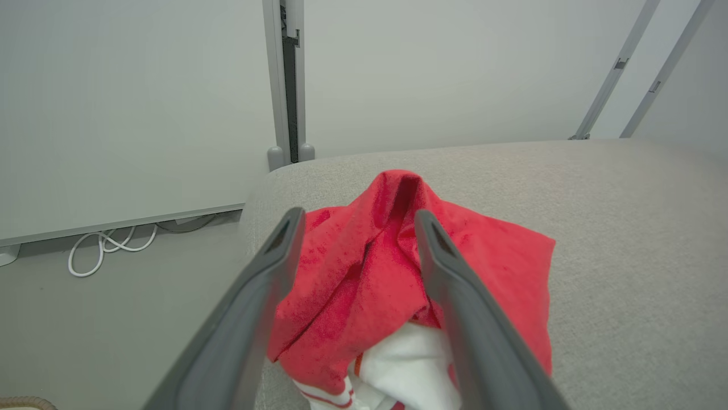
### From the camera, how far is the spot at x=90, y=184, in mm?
595 millimeters.

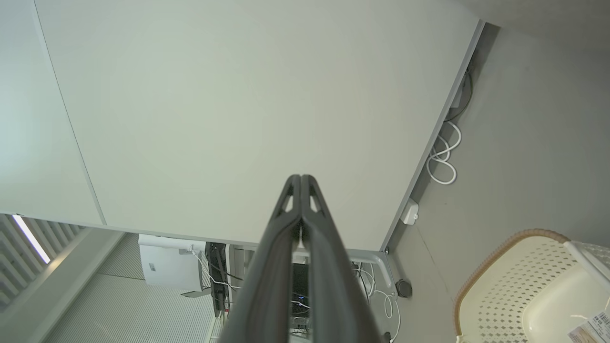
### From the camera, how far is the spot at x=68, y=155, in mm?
766 millimeters.

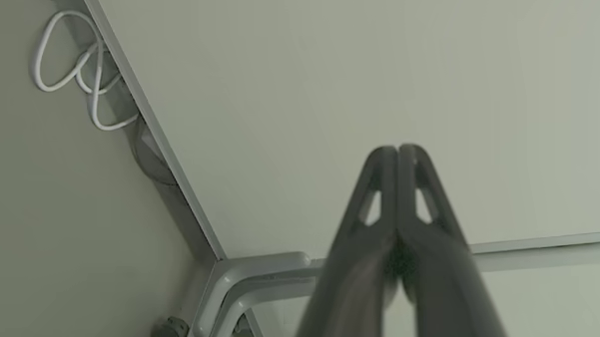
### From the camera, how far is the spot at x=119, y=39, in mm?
777 millimeters.

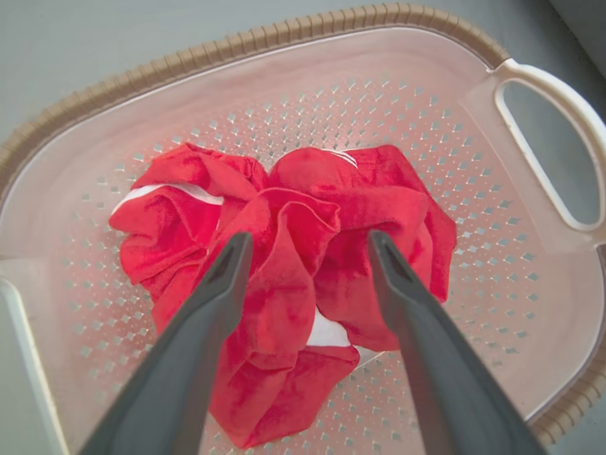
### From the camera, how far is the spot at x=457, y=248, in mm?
257 millimeters.

